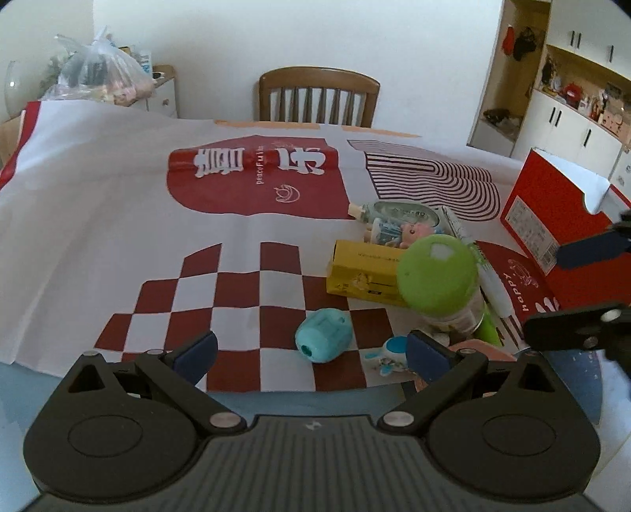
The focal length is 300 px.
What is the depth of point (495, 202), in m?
0.355
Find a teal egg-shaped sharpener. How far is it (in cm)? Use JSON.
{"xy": [325, 334], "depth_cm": 16.9}
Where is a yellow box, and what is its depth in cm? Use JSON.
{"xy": [362, 271], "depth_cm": 20.1}
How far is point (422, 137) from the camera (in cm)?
50.0
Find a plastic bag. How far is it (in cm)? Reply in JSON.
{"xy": [99, 71], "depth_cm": 45.1}
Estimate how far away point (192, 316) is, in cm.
18.6
